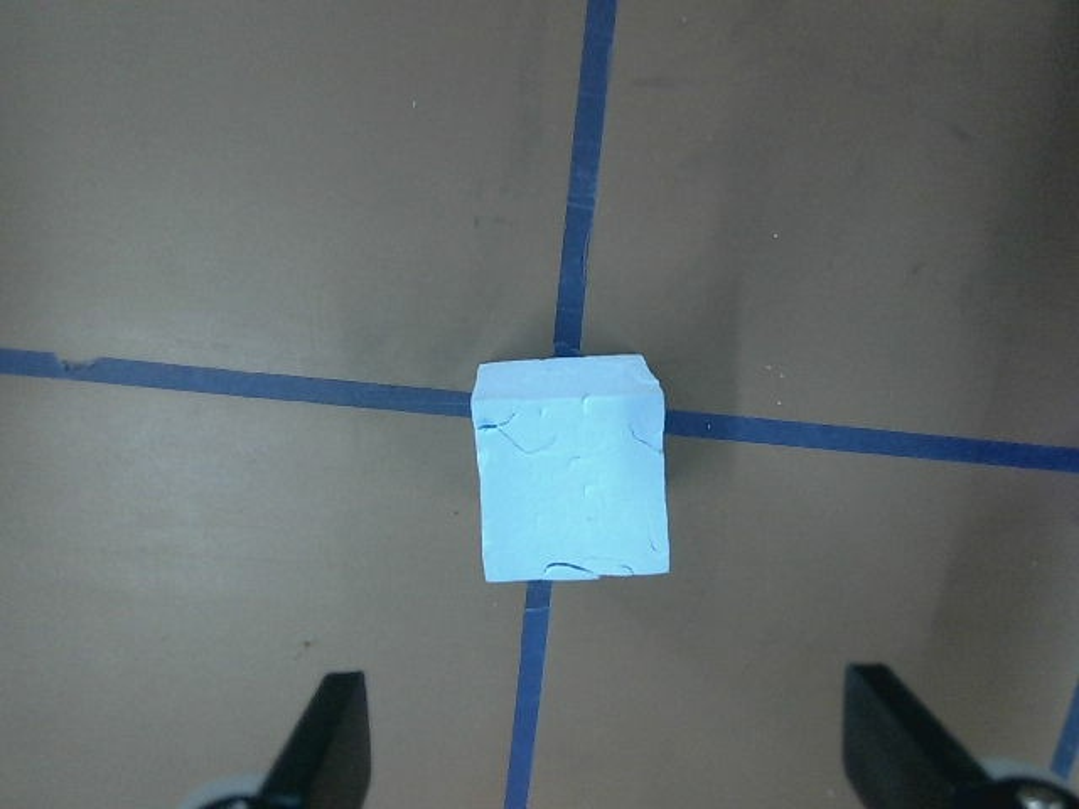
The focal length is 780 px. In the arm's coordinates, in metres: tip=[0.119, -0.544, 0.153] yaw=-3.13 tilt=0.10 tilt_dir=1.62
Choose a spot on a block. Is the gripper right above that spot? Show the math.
Block: at (567, 428)
Spot straight below the gripper: (579, 531)
Gap right in the image ≈ -0.004 m
Gap up in the image ≈ 0.033 m
Image right, in the arm's axes = (cos(yaw), sin(yaw)) = (cos(-3.13), sin(-3.13)) = (-1.000, -0.012)
Image up, in the arm's axes = (-sin(yaw), cos(yaw)) = (0.012, -1.000)
Move = gap right × image right + gap up × image up = -0.004 × (-1.000, -0.012) + 0.033 × (0.012, -1.000) = (0.004, -0.033) m
Goal = tip + move = (0.119, -0.544) + (0.004, -0.033) = (0.123, -0.577) m
Distance to move = √(0.004² + (-0.033)²) = 0.033 m
Lined up (within 0.02 m)? 0.033 ≥ 0.02, so no
